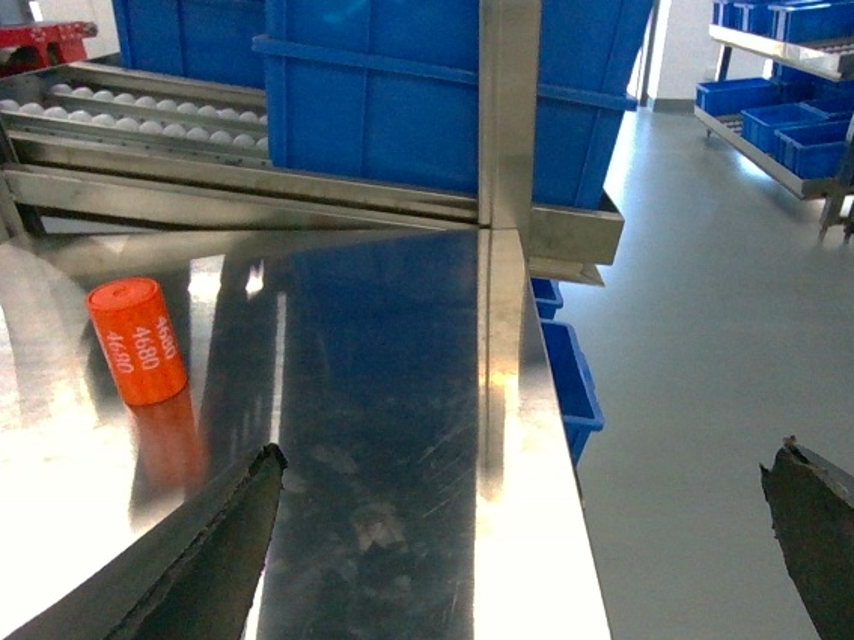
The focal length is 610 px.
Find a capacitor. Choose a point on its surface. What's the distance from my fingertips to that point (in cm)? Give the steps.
Where the fingertips would meet: at (521, 463), depth: about 10.1 cm
Capacitor: at (136, 341), depth: about 41.7 cm
Ahead = object depth - fingertip depth = 41.7 - 10.1 = 31.6 cm
Right of the fingertips: about -23.9 cm
Down from the fingertips: about -1.3 cm
Straight-line distance = sqrt(ahead^2 + right^2 + down^2) = sqrt(31.6^2 + (-23.9)^2 + (-1.3)^2) = 39.6 cm
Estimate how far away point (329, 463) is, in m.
0.39
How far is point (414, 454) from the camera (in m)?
0.40
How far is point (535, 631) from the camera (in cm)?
29.0
